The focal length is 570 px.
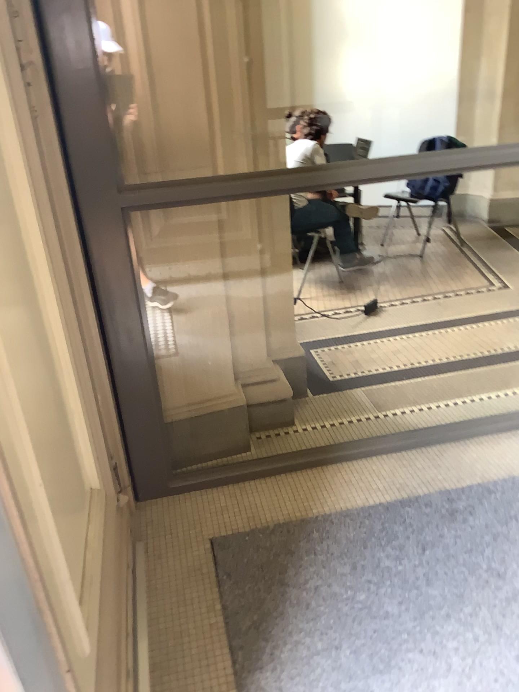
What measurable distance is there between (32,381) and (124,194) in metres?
0.91

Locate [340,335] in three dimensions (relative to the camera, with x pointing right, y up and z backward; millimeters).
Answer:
(485, 53, -3475)

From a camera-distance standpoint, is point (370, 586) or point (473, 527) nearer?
point (370, 586)

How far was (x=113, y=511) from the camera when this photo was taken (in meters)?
1.73

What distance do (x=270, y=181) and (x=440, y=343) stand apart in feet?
6.00

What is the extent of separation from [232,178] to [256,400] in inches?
40.7

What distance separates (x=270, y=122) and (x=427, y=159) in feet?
2.34

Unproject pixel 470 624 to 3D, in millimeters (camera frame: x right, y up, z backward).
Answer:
(600, -802, -1640)

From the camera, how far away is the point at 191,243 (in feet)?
6.95

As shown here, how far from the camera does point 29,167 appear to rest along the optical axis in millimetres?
1237

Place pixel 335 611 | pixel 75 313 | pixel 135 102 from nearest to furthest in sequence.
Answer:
pixel 75 313
pixel 335 611
pixel 135 102

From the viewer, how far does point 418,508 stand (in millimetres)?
2082

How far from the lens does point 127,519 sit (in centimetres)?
200

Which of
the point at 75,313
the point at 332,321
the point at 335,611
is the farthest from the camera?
the point at 332,321

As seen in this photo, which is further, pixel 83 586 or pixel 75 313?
pixel 75 313

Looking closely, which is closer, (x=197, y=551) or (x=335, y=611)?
(x=335, y=611)

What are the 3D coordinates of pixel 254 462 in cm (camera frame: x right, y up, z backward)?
(-3, -49, -237)

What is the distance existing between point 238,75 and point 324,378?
1490mm

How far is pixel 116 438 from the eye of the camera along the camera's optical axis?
2.00m

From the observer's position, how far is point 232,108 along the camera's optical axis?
2146mm

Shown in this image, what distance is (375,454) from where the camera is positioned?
2387mm

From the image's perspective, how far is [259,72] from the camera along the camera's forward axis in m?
2.24

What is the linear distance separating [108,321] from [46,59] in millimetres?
783
